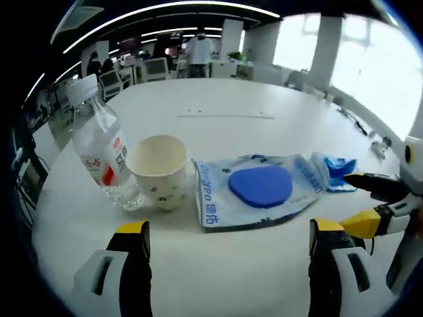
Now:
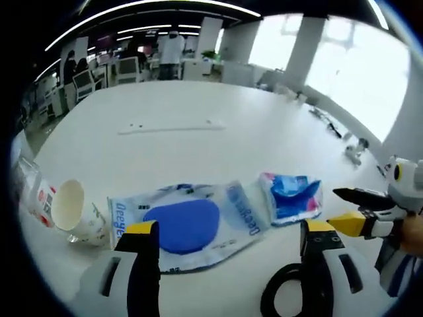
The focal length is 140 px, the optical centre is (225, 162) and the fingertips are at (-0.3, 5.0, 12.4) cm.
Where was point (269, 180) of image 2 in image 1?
[321, 156]
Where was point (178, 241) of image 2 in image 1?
[264, 196]
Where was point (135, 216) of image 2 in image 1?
[219, 178]
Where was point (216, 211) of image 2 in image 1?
[288, 175]
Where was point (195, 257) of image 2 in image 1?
[279, 209]
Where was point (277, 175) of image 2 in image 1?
[325, 154]
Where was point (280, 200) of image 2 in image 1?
[331, 171]
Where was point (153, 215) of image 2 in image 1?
[235, 177]
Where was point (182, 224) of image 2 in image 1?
[264, 183]
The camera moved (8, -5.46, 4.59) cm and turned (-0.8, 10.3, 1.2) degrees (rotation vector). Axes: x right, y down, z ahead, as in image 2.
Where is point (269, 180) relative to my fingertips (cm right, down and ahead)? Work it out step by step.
In image 1: (321, 156)
Lens distortion: too large to triangulate
Depth: about 25.8 cm
Right of the camera: about 8.6 cm
Down from the camera: about 3.4 cm
From the fingertips = (right, down, depth) - fingertips = (8.6, 3.4, 25.8) - (-0.3, 5.0, 12.4) = (8.9, -1.6, 13.4) cm
Is that point where the fingertips would close? no
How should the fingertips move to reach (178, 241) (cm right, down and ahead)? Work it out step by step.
In image 1: (264, 196)
Lens distortion: too large to triangulate
Depth: about 15.0 cm
Right of the camera: about -5.8 cm
Down from the camera: about 9.9 cm
From the fingertips = (right, down, depth) - fingertips = (-5.8, 9.9, 15.0) - (-0.3, 5.0, 12.4) = (-5.5, 4.9, 2.6) cm
Is that point where the fingertips would close? no
